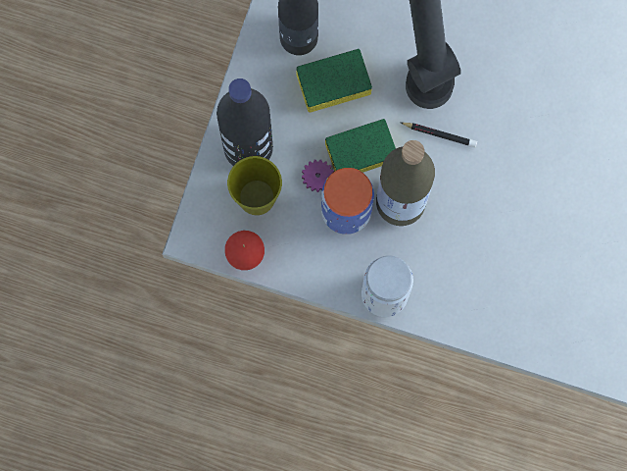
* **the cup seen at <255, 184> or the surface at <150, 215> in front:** the cup seen at <255, 184>
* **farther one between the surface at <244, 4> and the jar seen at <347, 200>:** the surface at <244, 4>
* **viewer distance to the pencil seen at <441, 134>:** 8 ft
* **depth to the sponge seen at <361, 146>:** 8 ft
